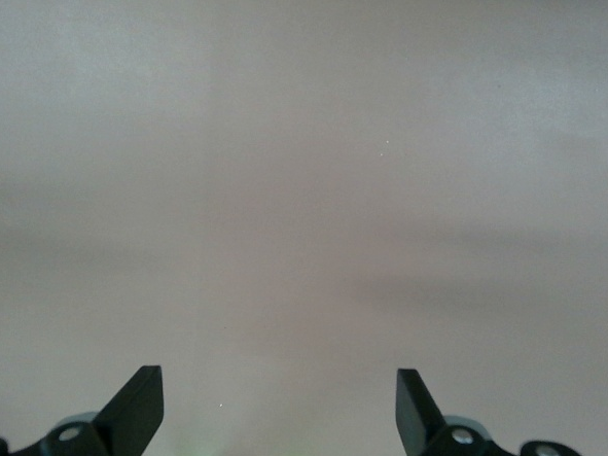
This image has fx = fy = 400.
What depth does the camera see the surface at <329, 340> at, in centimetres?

62.2

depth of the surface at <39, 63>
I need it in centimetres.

52.6

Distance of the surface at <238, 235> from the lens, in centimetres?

58.3

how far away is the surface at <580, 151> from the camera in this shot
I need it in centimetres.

55.2

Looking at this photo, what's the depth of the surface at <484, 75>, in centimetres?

52.9

